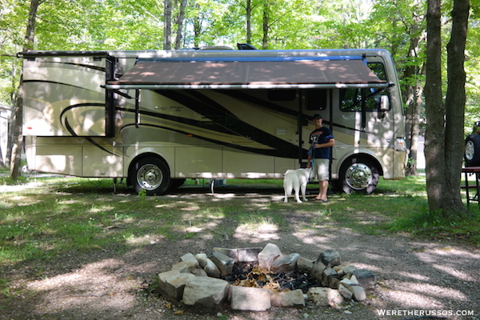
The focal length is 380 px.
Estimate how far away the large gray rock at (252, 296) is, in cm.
275.4
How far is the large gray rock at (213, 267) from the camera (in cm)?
336.7
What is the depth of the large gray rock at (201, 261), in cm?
344.9
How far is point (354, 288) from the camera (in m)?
2.904
